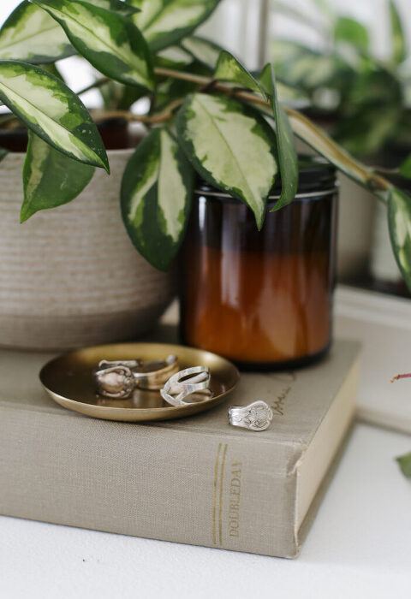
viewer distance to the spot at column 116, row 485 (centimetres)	45.1
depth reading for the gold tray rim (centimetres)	44.3
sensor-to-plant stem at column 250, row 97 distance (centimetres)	49.6
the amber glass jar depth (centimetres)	49.6
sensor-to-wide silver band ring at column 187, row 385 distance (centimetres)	45.9
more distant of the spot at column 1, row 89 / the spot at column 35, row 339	spot at column 35, row 339
